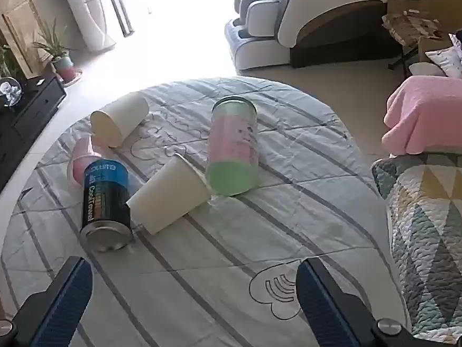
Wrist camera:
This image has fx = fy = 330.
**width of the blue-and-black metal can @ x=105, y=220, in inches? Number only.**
2.2

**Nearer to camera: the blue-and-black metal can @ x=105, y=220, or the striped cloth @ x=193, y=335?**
striped cloth

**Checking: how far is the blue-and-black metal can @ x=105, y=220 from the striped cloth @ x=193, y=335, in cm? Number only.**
16.1

